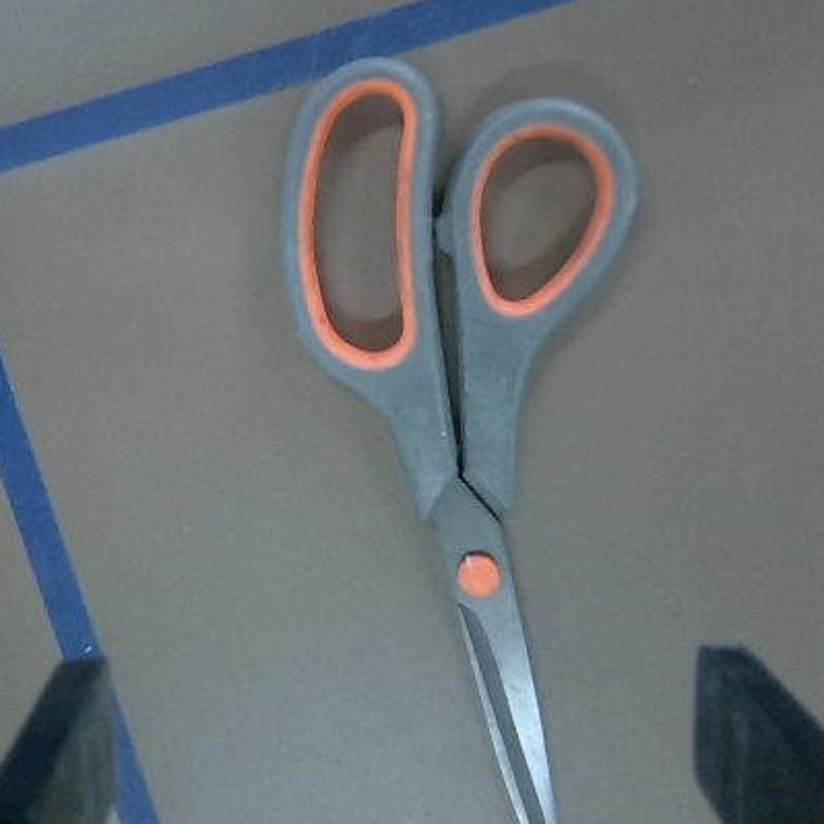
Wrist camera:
Describe the move, relative to the hand, that would put the fingertips at the scissors. -> 1.8 cm right, 2.3 cm up, 6.6 cm forward
